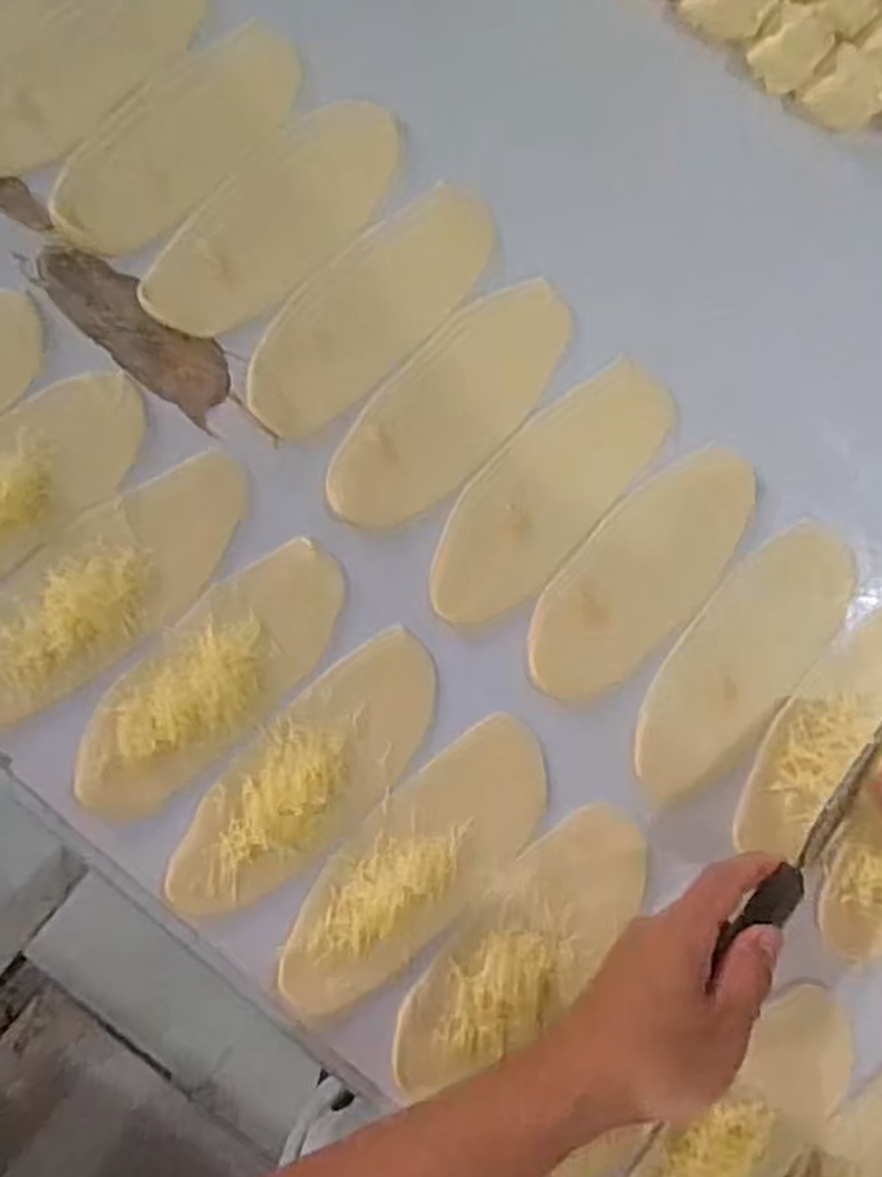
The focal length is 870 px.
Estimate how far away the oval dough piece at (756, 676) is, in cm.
52.6
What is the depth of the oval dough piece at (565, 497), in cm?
51.9
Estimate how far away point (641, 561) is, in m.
0.522
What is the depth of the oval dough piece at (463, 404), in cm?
51.6
